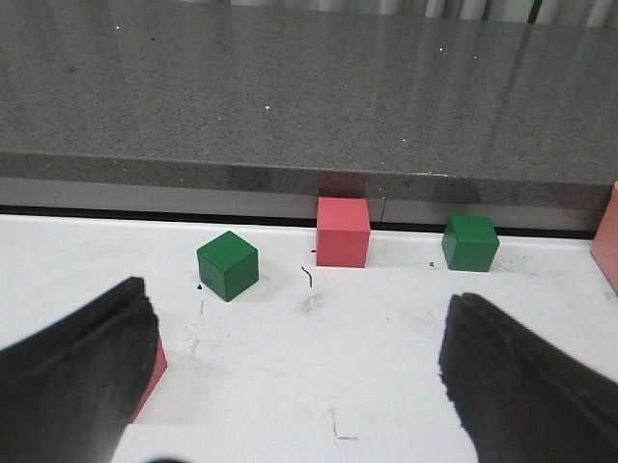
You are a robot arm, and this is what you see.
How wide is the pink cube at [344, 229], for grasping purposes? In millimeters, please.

60

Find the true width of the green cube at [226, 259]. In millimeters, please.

69

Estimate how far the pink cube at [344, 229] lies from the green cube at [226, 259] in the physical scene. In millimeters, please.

135

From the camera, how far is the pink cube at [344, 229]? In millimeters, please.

534

